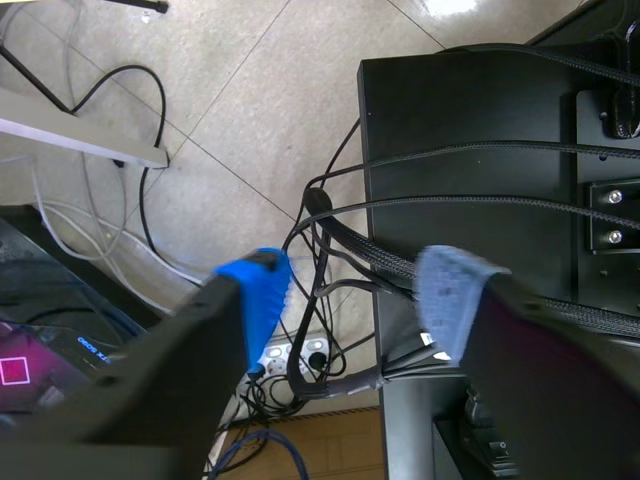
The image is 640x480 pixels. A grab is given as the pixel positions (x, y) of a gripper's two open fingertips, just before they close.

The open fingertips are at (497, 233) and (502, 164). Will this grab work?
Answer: Yes

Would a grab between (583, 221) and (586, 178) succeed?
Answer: No

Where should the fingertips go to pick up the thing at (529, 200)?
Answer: [[474, 218], [476, 176]]

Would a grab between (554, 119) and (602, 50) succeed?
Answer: Yes

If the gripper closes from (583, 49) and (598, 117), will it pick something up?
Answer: Yes

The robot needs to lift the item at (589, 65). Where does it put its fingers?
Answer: [[530, 81], [563, 42]]

